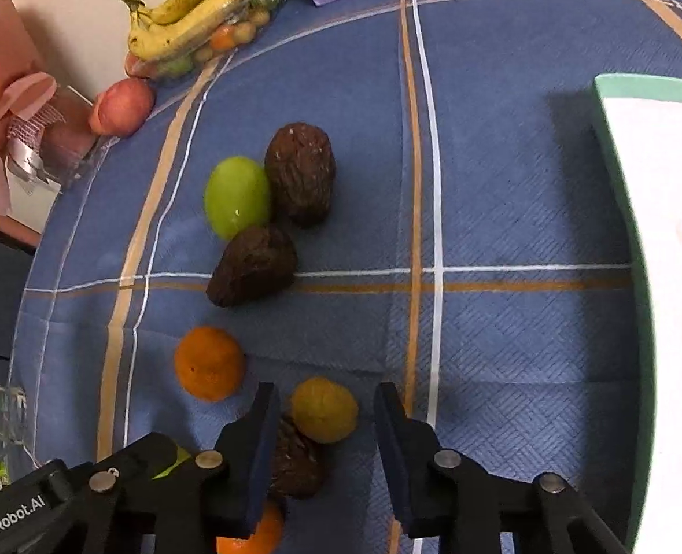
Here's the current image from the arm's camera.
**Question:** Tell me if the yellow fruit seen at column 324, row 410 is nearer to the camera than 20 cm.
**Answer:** Yes

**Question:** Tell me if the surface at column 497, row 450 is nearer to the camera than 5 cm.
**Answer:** No

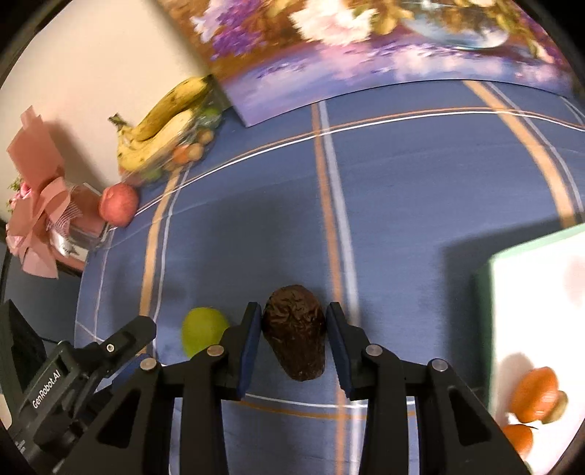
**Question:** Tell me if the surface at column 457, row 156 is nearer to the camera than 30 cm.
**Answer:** Yes

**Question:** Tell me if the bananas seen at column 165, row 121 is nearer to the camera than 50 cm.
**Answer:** Yes

